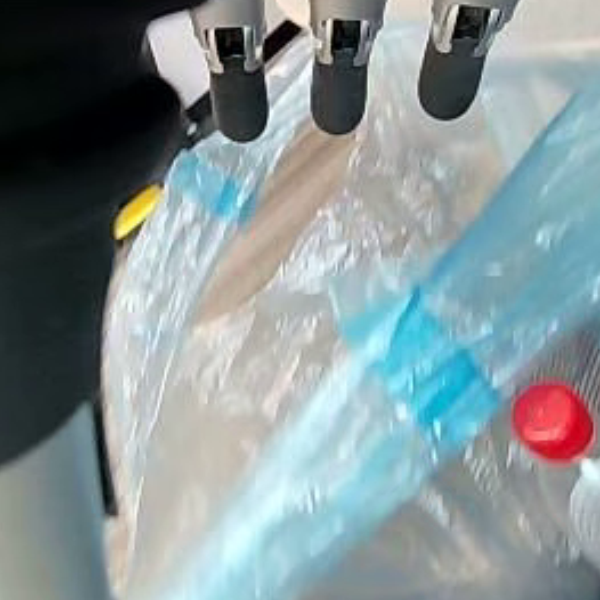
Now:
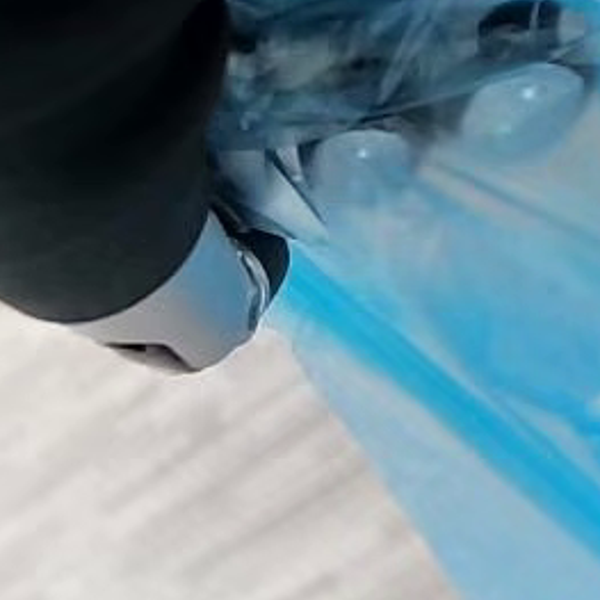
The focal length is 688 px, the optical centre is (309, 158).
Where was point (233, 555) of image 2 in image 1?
out of view
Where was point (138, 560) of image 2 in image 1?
out of view
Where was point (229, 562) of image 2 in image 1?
out of view
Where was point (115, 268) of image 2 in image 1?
on the gripper
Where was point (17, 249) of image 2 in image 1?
on the gripper
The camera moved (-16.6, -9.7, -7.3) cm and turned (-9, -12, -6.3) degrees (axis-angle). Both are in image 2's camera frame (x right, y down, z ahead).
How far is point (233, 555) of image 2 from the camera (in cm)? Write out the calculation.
Match in image 1: out of view, so can't triangulate
Depth by eye ≈ 84.5 cm
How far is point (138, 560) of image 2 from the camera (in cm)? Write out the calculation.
Match in image 1: out of view, so can't triangulate
Depth by eye ≈ 92.0 cm
